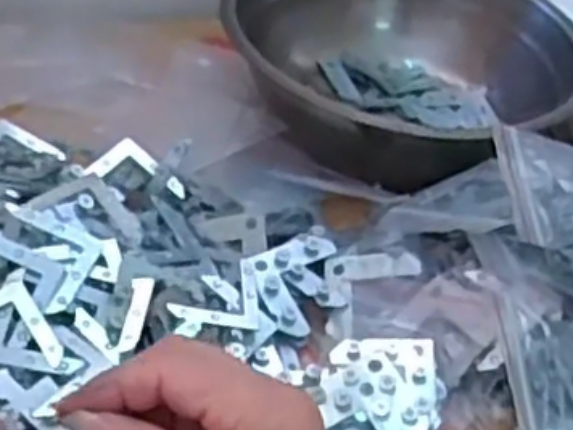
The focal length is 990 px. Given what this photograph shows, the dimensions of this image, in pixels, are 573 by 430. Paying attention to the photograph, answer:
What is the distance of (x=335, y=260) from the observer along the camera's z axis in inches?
19.05

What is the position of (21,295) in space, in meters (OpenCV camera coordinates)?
(-0.112, 0.035, 0.419)

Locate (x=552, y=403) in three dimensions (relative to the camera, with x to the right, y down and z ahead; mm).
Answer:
(111, 79, 408)

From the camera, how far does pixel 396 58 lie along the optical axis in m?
0.669

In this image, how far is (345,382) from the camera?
427 millimetres

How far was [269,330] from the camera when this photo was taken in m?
0.455

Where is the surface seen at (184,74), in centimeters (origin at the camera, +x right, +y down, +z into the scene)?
(-6.3, -8.6, 62.5)

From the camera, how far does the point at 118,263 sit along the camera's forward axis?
0.447 meters

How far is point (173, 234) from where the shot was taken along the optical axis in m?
0.484

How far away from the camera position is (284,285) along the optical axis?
47.2 centimetres

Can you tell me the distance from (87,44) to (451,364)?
1.053 ft

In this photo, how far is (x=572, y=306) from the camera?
45.6 cm

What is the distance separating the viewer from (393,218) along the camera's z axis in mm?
482
